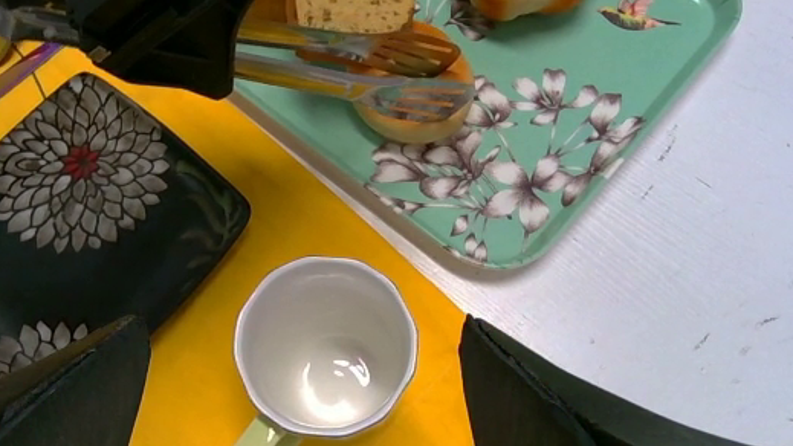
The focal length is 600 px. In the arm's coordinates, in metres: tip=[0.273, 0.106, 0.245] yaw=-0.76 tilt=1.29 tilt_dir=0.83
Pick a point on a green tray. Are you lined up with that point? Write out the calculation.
Green tray: pixel (575, 87)
Going straight down, the gripper lands at: (346, 441)
Gap right in the image ≈ 0.167 m
Gap up in the image ≈ 0.244 m
Image right, in the arm's axes = (cos(yaw), sin(yaw)) = (cos(-0.76), sin(-0.76)) = (0.725, -0.689)
Image up, in the arm's axes = (-sin(yaw), cos(yaw)) = (0.689, 0.725)
Move = gap right * image right + gap up * image up = 0.167 * (0.725, -0.689) + 0.244 * (0.689, 0.725) = (0.289, 0.062) m
Goal = tip + move = (0.273, 0.106) + (0.289, 0.062) = (0.562, 0.168) m
Length of the move = sqrt(0.289^2 + 0.062^2) = 0.296 m
Lined up (within 0.02 m)? 0.296 >= 0.02, so no
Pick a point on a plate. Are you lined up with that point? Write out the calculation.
Plate: pixel (89, 222)
Going straight down, the gripper lands at: (346, 441)
Gap right in the image ≈ -0.179 m
Gap up in the image ≈ 0.147 m
Image right, in the arm's axes = (cos(yaw), sin(yaw)) = (cos(-0.76), sin(-0.76)) = (0.725, -0.689)
Image up, in the arm's axes = (-sin(yaw), cos(yaw)) = (0.689, 0.725)
Move = gap right * image right + gap up * image up = -0.179 * (0.725, -0.689) + 0.147 * (0.689, 0.725) = (-0.028, 0.230) m
Goal = tip + move = (0.273, 0.106) + (-0.028, 0.230) = (0.245, 0.336) m
Length of the move = sqrt((-0.028)^2 + 0.230^2) = 0.232 m
Lined up (within 0.02 m)? 0.232 >= 0.02, so no
